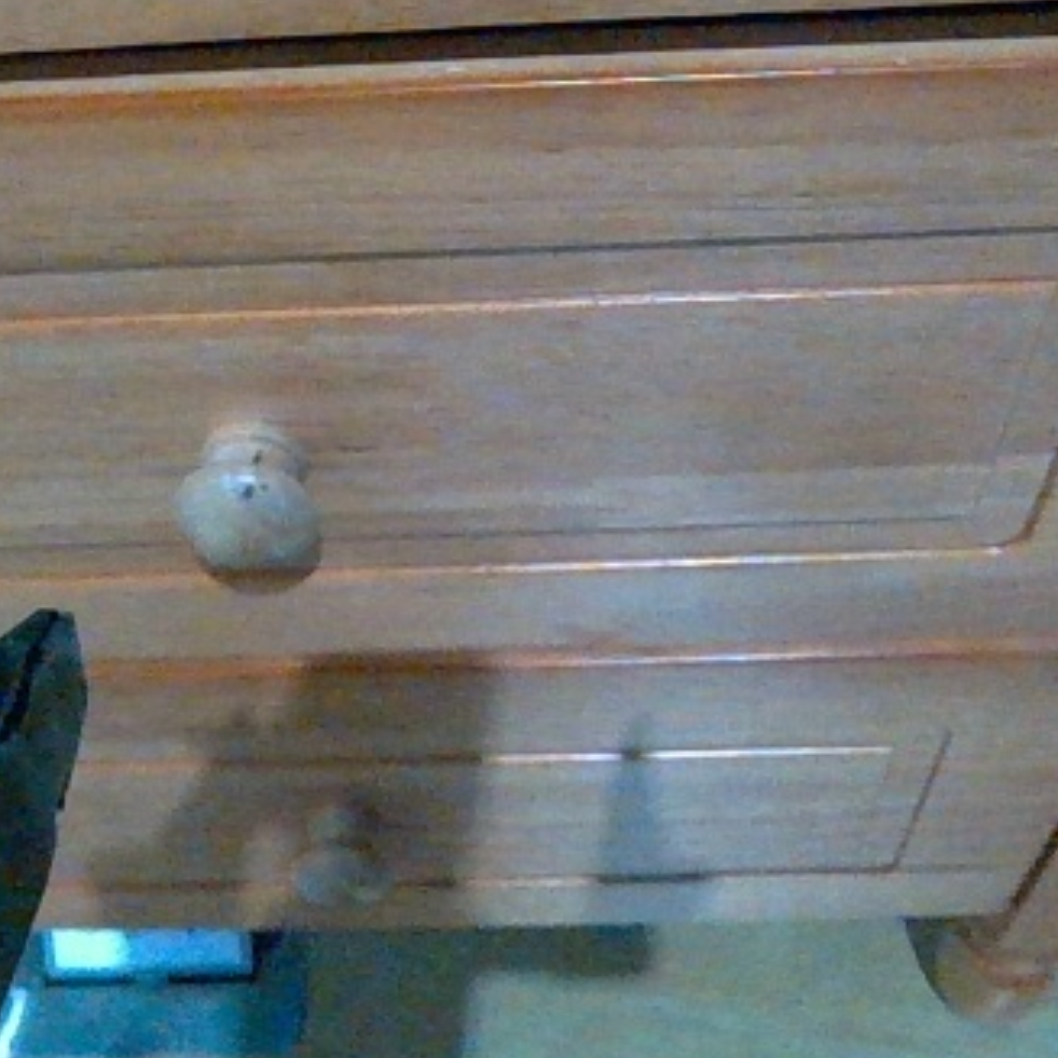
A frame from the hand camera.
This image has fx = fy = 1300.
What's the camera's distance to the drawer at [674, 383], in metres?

0.226

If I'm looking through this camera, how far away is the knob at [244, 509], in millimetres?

239

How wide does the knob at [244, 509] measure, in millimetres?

26

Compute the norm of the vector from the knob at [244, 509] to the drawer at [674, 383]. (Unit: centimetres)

8.2

